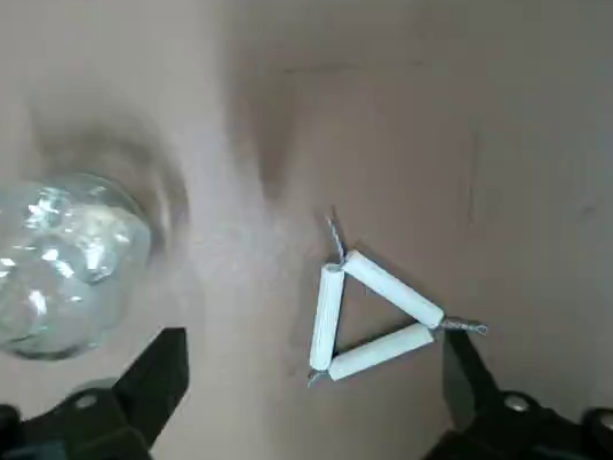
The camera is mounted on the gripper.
1. How far are the fingers' ends from the clay triangle at pixel [382, 351]?
About 8.3 centimeters
